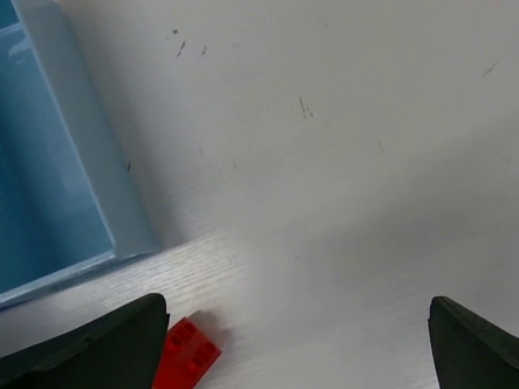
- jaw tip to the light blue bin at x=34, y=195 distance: 221 mm
